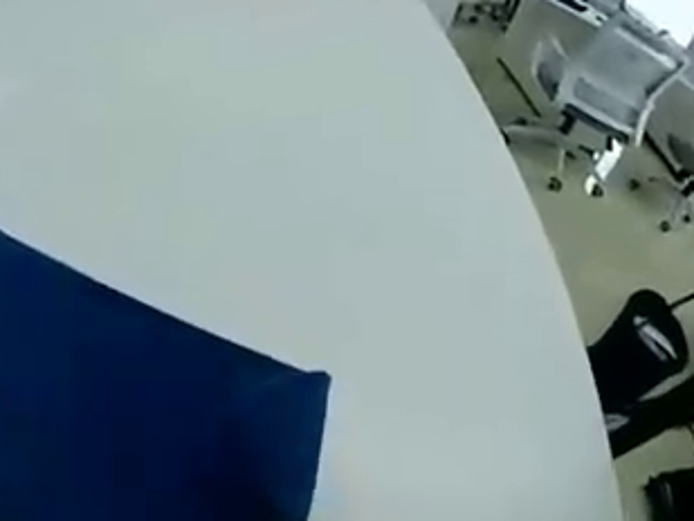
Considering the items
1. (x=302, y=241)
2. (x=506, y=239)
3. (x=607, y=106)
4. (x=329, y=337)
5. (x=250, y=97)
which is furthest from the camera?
(x=607, y=106)

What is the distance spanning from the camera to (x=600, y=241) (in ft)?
6.363

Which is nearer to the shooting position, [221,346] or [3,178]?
[221,346]

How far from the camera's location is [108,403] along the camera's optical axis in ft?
0.568

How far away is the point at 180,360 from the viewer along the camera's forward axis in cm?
19.7

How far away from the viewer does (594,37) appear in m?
1.630

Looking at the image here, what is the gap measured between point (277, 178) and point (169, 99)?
0.411 ft

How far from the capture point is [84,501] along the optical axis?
0.143 m

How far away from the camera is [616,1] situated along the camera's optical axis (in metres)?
3.248

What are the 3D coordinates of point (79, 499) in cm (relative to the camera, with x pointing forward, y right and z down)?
(14.3, -10.1, 9.1)

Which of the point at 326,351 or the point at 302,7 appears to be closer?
the point at 326,351

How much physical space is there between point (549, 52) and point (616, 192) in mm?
940

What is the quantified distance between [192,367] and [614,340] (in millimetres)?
1306

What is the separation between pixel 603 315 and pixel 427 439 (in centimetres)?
168.4

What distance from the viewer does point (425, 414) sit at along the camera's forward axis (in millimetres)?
215

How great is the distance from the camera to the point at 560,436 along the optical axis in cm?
22.7

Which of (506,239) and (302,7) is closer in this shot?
(506,239)

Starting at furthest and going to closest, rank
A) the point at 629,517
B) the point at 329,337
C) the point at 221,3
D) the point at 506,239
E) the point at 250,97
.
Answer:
the point at 629,517
the point at 221,3
the point at 250,97
the point at 506,239
the point at 329,337

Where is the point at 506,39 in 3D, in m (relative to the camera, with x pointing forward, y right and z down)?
(2.981, 1.169, -1.580)

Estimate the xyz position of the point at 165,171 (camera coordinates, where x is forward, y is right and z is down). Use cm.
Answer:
(28.0, -11.3, -5.8)

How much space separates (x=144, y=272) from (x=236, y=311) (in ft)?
0.172

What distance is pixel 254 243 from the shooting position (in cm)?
25.8

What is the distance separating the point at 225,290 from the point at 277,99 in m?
0.207
